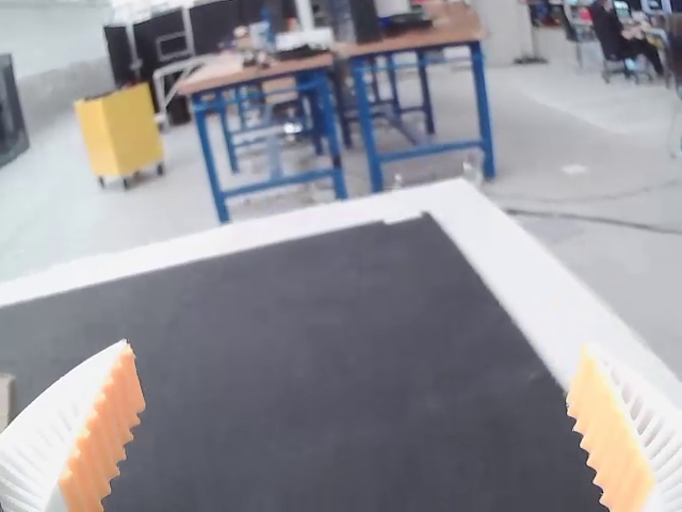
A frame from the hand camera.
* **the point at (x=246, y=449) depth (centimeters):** 53
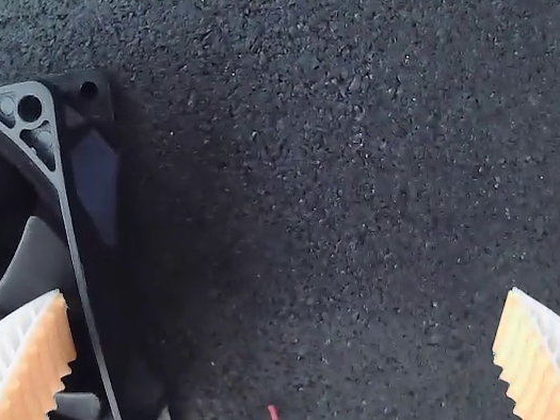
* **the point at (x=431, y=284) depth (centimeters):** 13
